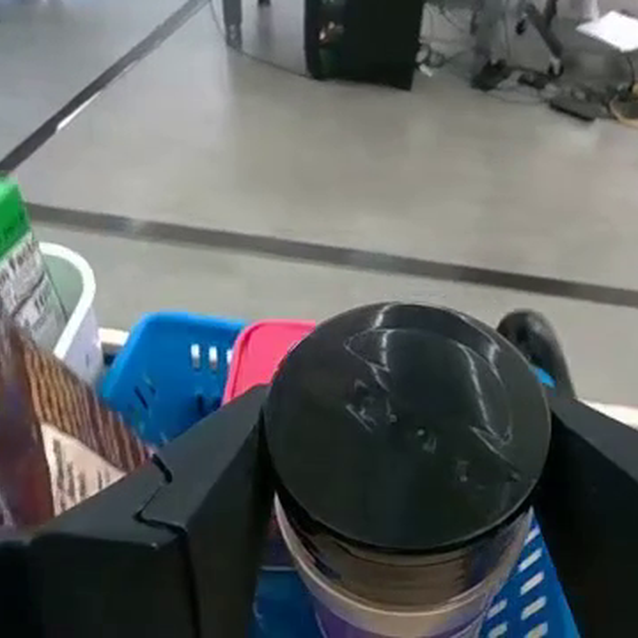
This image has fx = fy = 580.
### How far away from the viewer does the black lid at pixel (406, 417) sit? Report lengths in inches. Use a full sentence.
Seen from the camera, the black lid at pixel (406, 417) lies at a depth of 3 in.

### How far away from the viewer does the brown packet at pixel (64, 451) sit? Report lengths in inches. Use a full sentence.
Seen from the camera, the brown packet at pixel (64, 451) lies at a depth of 4 in.

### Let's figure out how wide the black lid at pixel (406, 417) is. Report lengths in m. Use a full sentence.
Measured across, the black lid at pixel (406, 417) comes to 0.04 m.

